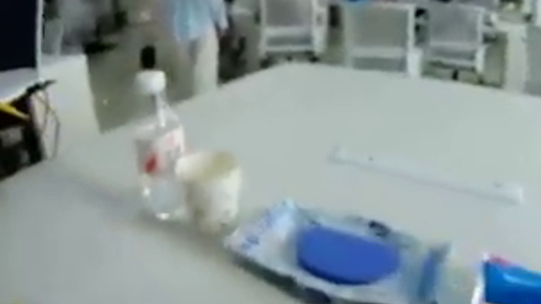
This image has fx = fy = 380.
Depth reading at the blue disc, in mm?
345 millimetres
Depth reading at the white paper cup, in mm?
402 millimetres
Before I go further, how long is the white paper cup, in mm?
87 millimetres
